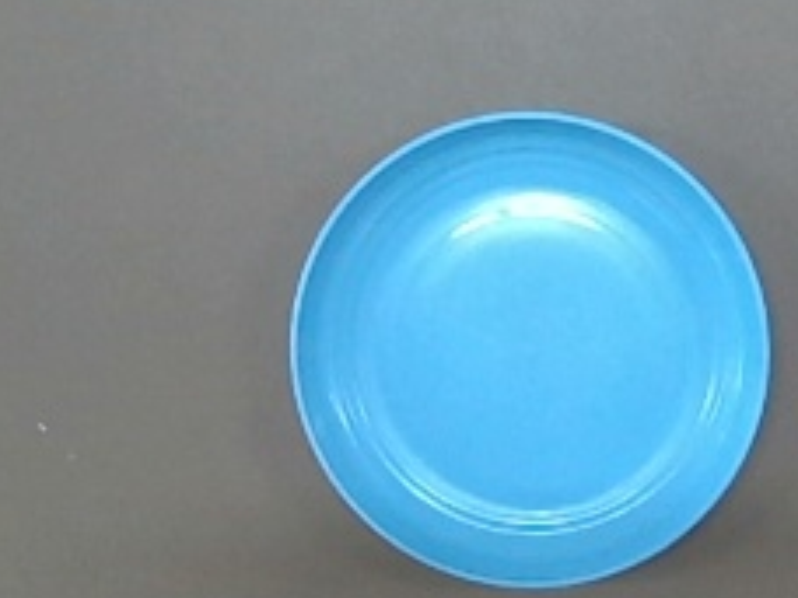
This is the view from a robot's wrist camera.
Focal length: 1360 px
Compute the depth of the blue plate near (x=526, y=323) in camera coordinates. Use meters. It's roughly 0.575 meters from the lens.
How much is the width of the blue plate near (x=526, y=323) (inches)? I'd estimate 7.7 inches.
